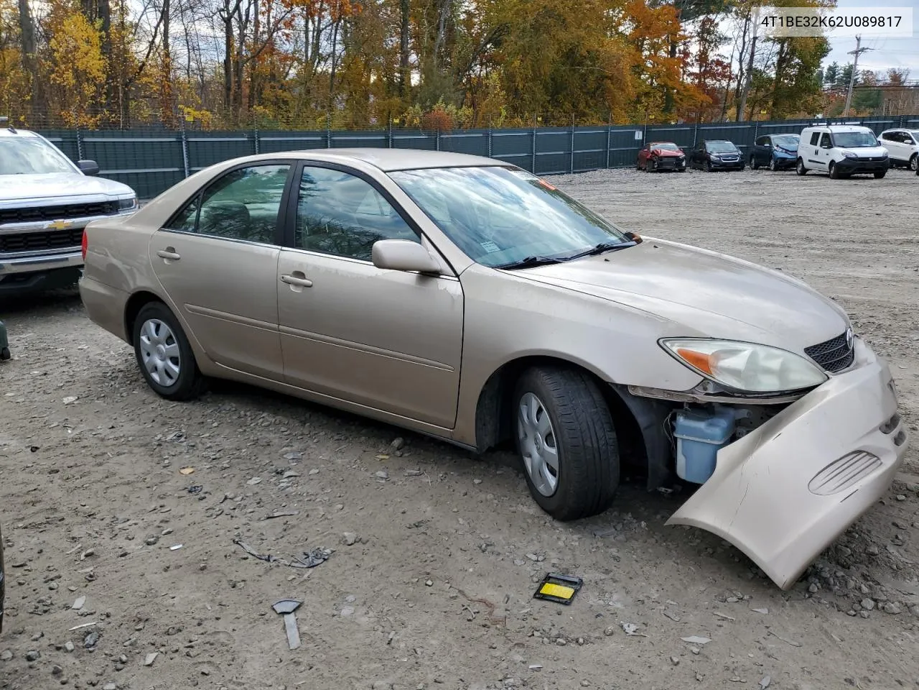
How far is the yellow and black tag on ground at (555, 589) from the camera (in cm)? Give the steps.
Opposite edges: (539, 584), (578, 592)
Real size ≈ 15.4 cm
Apparent size = √((578 - 539)² + (592 - 584)²) = 40 px
Focal length ≈ 840 px
Depth = focal length × real size / apparent size = 840 × 15.4 / 40 = 323.4 cm
